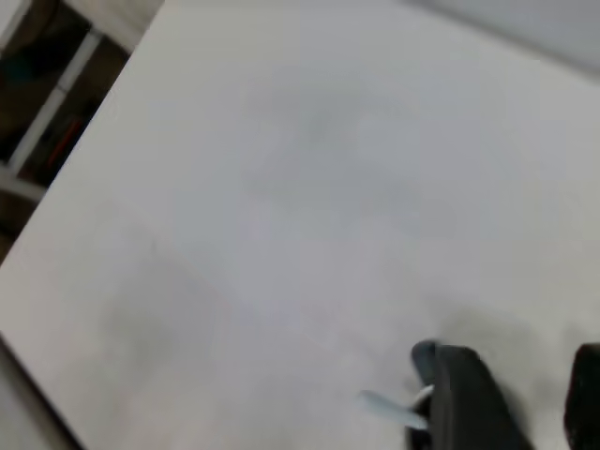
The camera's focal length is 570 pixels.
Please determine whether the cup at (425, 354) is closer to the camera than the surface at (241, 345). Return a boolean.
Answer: True
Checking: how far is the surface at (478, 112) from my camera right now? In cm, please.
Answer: 54.6 cm.
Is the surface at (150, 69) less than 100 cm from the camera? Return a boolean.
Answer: True
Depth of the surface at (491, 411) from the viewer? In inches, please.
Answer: 3.7 in.
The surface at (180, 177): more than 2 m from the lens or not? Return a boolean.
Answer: False
